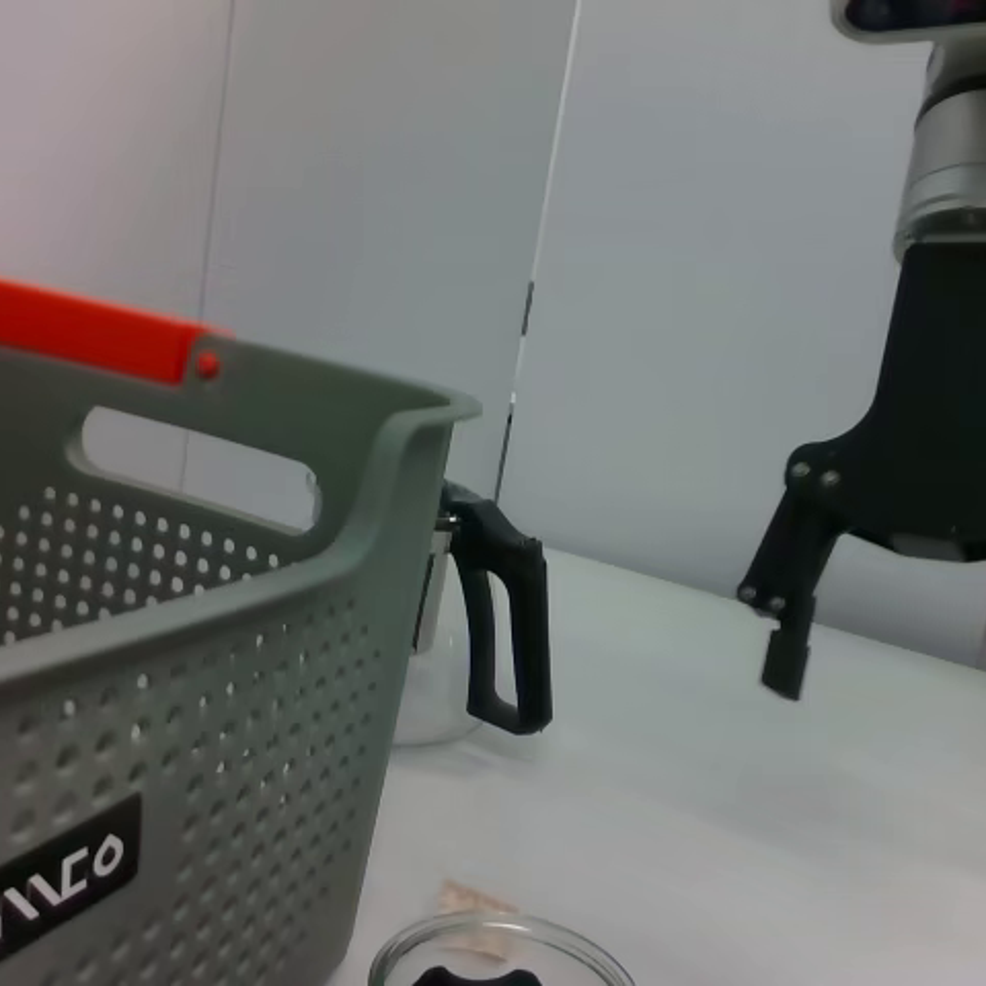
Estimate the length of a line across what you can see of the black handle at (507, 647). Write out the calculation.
True size: about 10.9 cm
Edge pixels: (490, 501), (518, 733)
Apparent size = sqrt((518 - 490)^2 + (733 - 501)^2) = 234 px
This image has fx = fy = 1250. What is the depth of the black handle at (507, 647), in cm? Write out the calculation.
Distance = focal length * true size / apparent size = 1250 * 10.9 / 234 = 58.2 cm
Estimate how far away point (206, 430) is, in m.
0.45
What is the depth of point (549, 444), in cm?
100.4
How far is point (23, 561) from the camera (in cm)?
48.2
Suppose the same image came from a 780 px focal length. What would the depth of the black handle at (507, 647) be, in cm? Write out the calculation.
Distance = focal length * true size / apparent size = 780 * 10.9 / 234 = 36.3 cm
